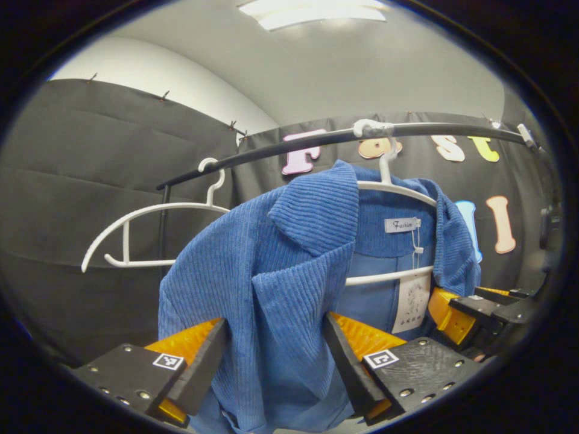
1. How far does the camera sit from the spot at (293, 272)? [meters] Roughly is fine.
0.12 meters
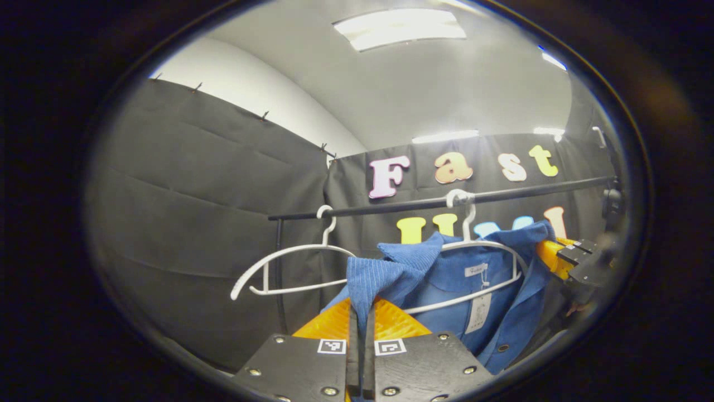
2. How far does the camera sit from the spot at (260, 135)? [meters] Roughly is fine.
0.99 meters
